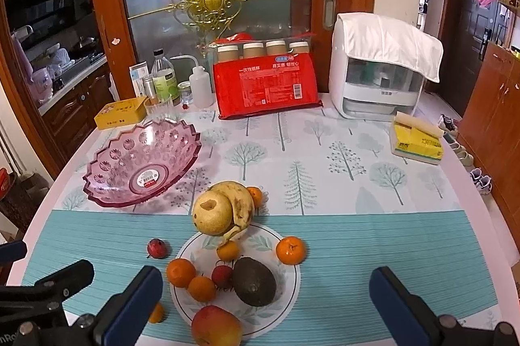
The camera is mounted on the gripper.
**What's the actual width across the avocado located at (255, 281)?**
Just about 0.065 m.

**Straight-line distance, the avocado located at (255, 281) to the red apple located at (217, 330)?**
Estimated: 0.083 m.

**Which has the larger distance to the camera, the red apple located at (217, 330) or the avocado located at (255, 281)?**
Probably the avocado.

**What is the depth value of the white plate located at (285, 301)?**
Estimated at 0.336 m.

